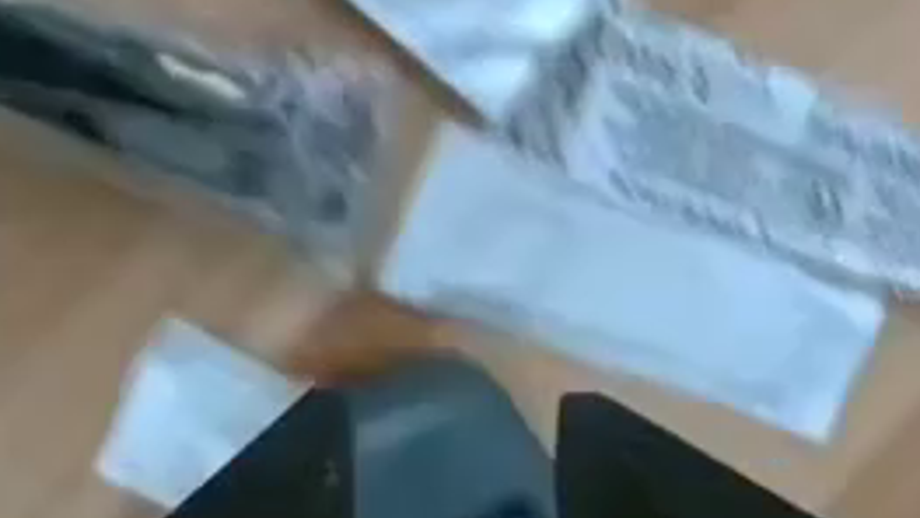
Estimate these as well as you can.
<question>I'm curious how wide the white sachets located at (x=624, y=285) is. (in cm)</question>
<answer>2.6 cm</answer>
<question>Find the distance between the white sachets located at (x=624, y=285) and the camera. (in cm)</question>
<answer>The white sachets located at (x=624, y=285) sits about 18.7 cm away.</answer>
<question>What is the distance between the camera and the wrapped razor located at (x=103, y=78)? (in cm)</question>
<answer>Depth: 15.8 cm.</answer>
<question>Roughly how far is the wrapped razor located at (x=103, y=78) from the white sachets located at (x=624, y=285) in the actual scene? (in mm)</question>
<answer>Somewhere around 90 mm.</answer>
